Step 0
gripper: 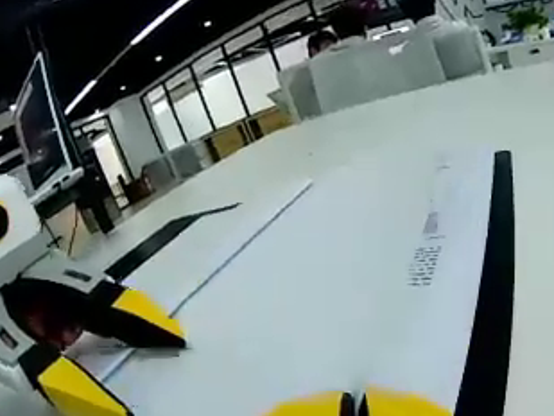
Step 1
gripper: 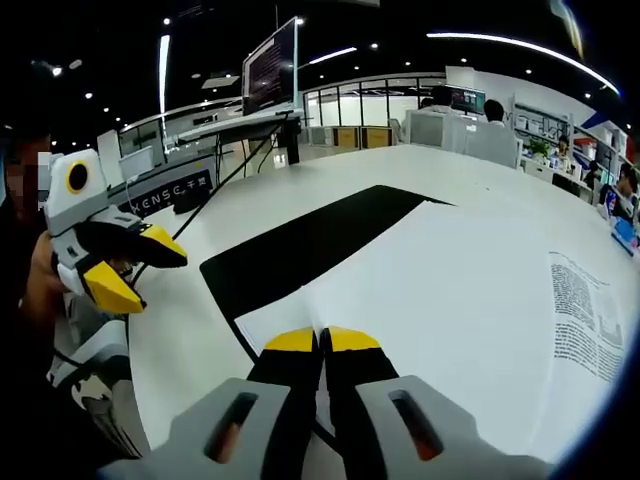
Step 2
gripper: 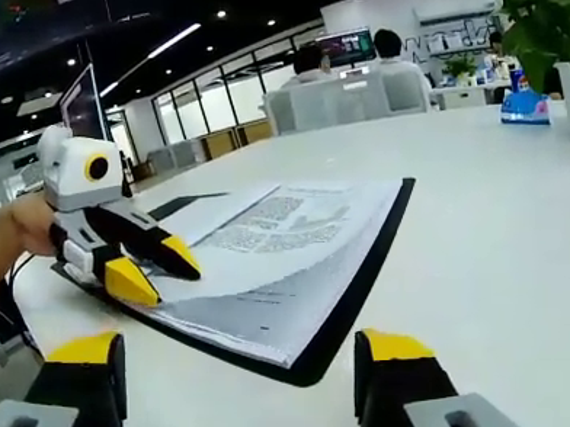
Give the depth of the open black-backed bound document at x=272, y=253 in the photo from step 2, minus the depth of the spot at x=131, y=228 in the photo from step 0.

-0.447 meters

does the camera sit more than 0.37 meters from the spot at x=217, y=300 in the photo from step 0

no

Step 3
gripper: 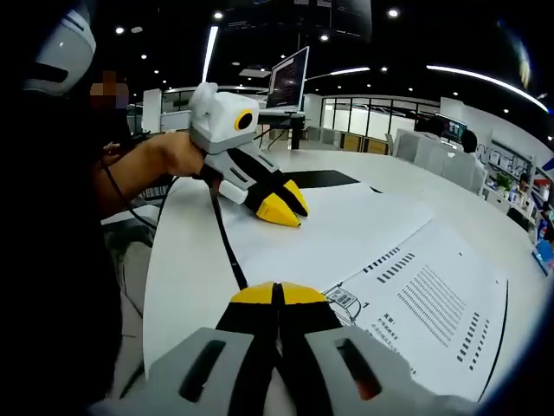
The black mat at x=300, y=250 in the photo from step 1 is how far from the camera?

about 0.205 meters

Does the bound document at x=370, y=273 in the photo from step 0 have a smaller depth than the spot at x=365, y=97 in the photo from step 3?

yes

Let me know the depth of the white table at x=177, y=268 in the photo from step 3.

about 0.138 meters

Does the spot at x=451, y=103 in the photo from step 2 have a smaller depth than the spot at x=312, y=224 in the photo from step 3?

no

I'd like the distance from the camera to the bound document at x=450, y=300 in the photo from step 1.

about 0.127 meters

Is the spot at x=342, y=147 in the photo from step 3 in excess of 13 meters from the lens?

no

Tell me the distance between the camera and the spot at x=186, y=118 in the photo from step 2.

about 5.471 meters

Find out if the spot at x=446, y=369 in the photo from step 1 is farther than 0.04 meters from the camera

yes

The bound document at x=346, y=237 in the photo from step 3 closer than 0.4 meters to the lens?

yes

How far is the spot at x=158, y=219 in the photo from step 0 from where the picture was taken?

about 0.676 meters

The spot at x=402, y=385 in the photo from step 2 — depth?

about 0.072 meters

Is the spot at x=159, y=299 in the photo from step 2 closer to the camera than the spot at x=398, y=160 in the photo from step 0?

yes

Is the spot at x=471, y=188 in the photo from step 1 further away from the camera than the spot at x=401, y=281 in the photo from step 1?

yes

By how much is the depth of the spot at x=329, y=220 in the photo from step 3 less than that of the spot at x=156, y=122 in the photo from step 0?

5.564 meters

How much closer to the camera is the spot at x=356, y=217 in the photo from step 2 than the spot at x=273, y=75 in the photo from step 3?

0.389 meters

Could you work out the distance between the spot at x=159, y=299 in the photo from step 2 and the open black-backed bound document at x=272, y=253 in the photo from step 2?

about 0.107 meters

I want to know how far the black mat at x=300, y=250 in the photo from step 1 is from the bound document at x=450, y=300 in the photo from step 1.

about 0.142 meters

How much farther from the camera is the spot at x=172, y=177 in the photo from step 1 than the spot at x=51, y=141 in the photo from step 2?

1.009 meters

